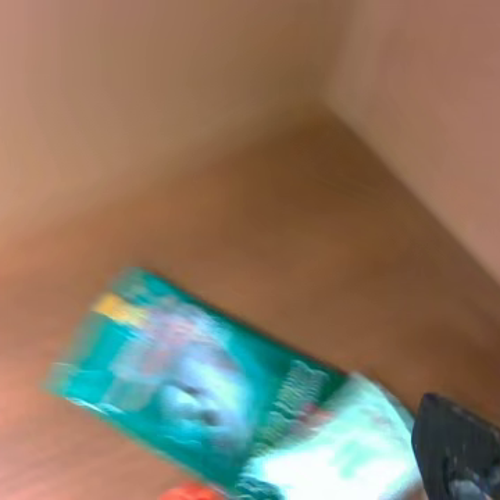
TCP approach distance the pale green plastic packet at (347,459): 17 cm
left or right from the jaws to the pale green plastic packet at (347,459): right
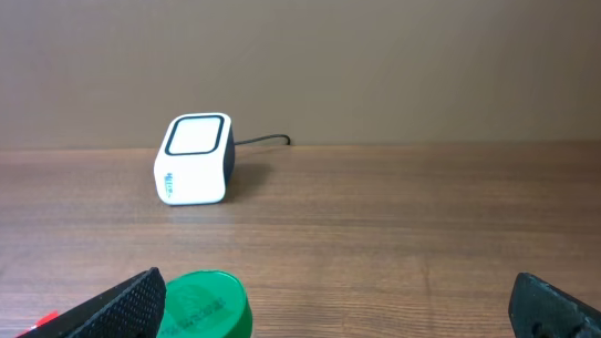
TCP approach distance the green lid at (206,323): 7 cm
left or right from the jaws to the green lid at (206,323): left
